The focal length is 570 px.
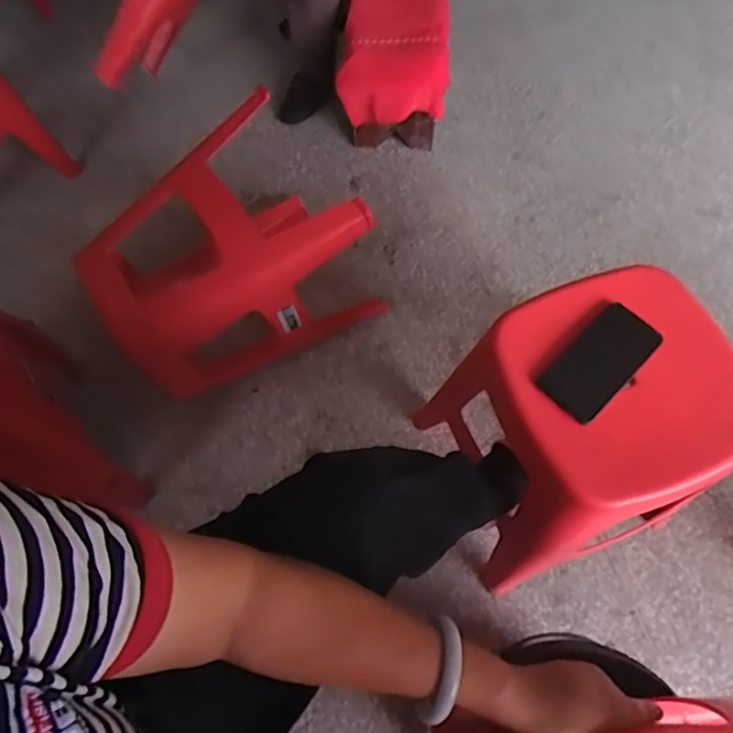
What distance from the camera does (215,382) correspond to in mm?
1100

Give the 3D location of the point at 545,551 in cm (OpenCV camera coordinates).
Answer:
(25.3, 26.1, 80.2)

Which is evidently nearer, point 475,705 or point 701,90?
point 475,705

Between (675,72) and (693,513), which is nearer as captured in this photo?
(693,513)

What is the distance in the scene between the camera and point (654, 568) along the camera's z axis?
3.371 ft

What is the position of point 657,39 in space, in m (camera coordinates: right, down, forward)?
(0.766, -0.860, 1.494)

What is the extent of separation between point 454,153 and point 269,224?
0.50 meters

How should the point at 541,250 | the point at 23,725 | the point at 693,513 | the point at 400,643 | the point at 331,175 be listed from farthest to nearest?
the point at 331,175 → the point at 541,250 → the point at 693,513 → the point at 400,643 → the point at 23,725

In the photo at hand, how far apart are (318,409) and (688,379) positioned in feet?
2.41

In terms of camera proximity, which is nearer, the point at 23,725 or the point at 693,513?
the point at 23,725

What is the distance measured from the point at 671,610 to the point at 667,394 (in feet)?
1.78

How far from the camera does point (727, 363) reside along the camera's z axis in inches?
27.08

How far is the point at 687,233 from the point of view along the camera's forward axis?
1.28m

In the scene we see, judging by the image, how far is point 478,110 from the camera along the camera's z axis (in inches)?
55.39

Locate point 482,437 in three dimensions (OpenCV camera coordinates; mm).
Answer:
(238, 146, 1168)

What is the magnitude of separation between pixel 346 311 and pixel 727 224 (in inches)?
34.87

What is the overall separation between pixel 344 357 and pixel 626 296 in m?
0.61

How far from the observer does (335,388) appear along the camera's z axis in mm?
1219

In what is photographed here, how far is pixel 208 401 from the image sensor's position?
1.12m

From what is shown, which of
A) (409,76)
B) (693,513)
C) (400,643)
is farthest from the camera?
(409,76)

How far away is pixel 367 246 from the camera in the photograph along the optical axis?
4.414ft

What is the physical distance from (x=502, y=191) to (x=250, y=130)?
0.73m

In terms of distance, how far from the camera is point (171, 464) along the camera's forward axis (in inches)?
46.31
